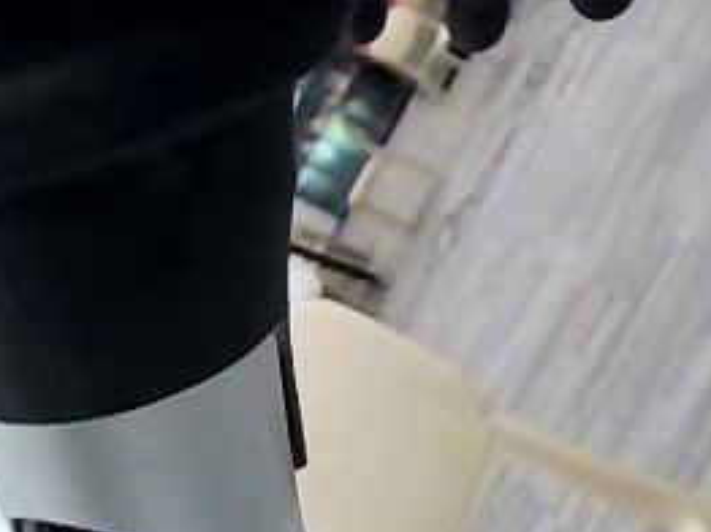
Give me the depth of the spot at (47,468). approximately 2.8 in
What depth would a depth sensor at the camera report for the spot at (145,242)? approximately 2.5 in
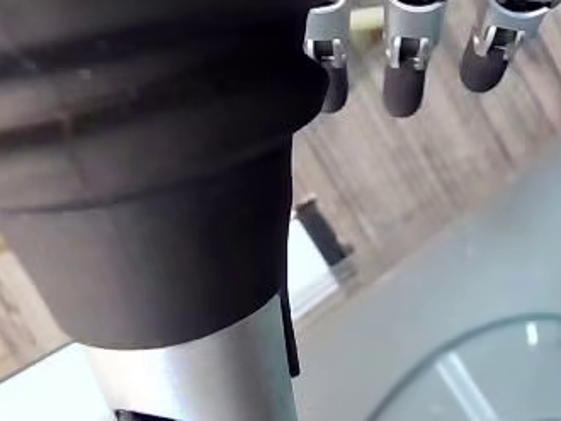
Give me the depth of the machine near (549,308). approximately 13.8 in
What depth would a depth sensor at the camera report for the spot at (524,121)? approximately 21.8 in
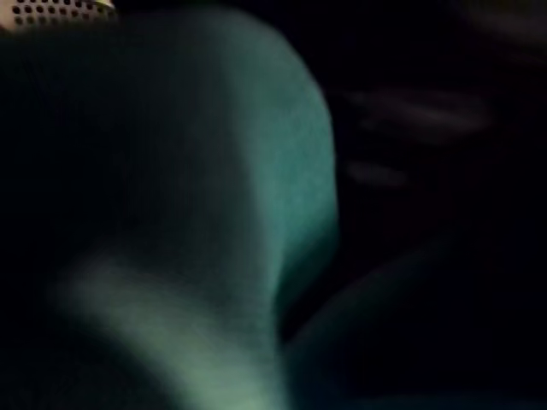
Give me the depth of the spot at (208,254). approximately 2.6 in
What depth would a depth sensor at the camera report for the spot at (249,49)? approximately 3.1 in
